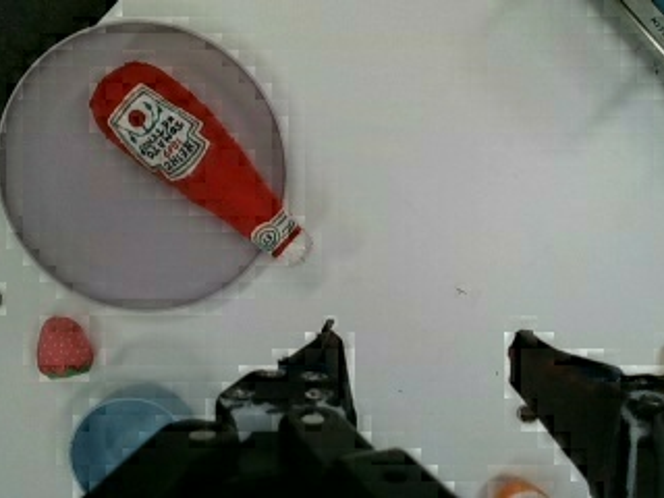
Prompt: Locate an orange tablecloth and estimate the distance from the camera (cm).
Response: Not visible.

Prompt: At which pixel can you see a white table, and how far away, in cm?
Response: [480, 156], 59.2 centimeters

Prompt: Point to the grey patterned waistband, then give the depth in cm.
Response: Not in view.

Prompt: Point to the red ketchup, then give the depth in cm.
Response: [189, 156], 52.4 centimeters

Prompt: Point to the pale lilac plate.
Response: [65, 227]

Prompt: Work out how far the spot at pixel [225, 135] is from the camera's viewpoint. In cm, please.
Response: 53.2

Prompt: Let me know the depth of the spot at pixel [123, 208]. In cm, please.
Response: 55.7

